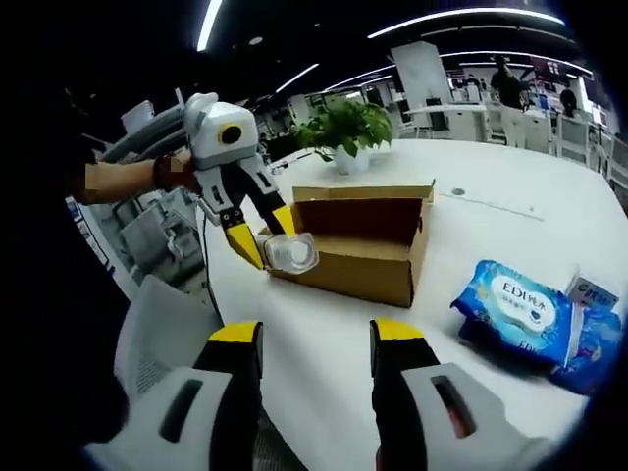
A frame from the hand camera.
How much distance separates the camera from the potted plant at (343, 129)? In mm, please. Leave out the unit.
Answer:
654
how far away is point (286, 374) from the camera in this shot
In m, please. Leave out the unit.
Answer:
0.226
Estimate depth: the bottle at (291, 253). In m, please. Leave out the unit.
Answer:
0.152
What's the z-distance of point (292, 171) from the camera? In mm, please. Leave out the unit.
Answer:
1196
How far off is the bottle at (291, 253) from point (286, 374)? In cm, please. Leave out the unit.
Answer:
19.0
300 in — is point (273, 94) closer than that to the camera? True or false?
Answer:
true
